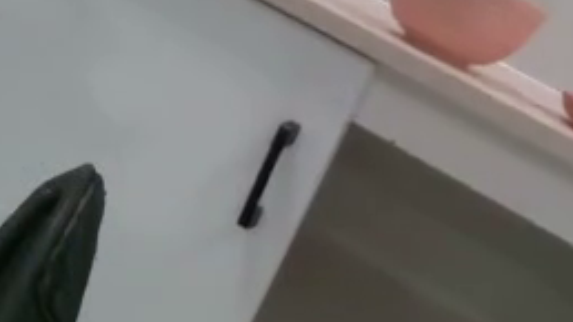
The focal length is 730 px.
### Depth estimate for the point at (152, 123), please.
about 0.658 m

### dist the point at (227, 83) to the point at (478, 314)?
about 0.586 m

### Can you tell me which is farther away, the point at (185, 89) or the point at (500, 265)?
the point at (500, 265)

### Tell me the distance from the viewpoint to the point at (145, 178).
about 0.668 m

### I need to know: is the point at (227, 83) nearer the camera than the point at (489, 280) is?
yes

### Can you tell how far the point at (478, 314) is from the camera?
about 1.017 m

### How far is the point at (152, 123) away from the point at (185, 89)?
about 0.046 m

